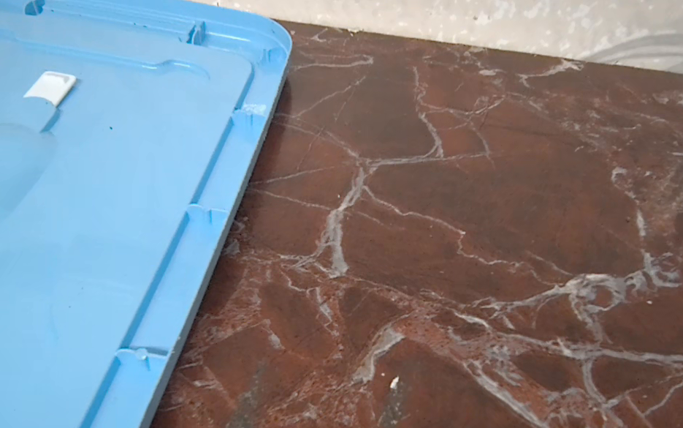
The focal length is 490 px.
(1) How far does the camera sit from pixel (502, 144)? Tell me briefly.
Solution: Around 309 mm.
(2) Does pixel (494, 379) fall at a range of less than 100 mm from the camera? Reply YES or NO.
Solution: NO
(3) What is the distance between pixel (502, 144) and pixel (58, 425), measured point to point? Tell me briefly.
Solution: Roughly 265 mm in a straight line.
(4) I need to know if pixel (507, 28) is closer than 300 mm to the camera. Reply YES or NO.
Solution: NO
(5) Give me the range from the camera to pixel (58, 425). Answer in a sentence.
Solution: I'd estimate 159 mm.
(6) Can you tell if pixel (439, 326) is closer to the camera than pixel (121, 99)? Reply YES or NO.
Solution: YES
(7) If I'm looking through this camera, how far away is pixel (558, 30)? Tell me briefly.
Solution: Around 429 mm.
